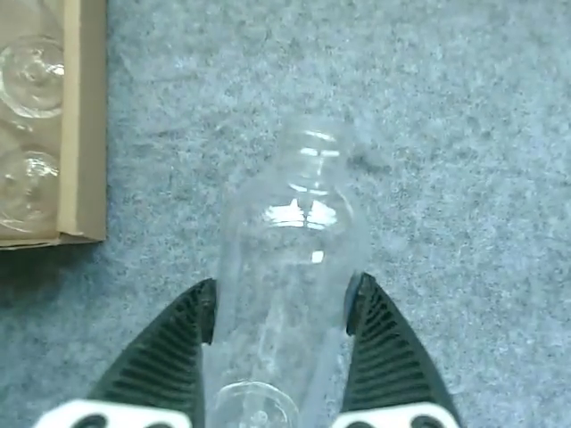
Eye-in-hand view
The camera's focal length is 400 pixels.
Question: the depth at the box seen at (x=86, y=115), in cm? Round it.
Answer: Its depth is about 14 centimeters.

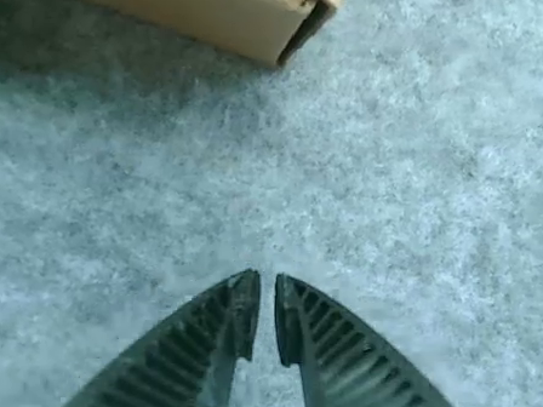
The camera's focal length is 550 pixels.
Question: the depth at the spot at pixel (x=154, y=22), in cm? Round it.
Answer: Its depth is about 15 centimeters.

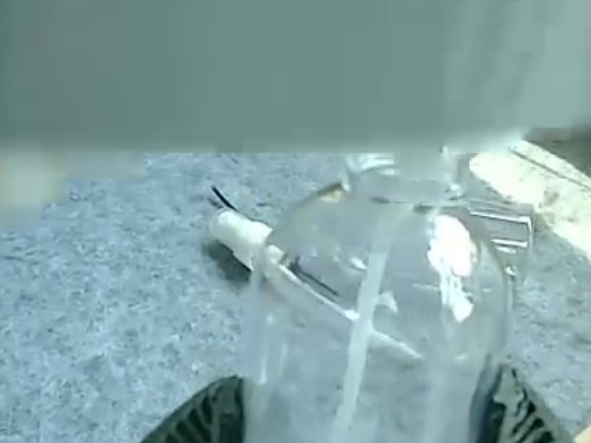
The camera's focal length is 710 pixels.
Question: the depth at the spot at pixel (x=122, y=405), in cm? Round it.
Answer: Its depth is about 29 centimeters.

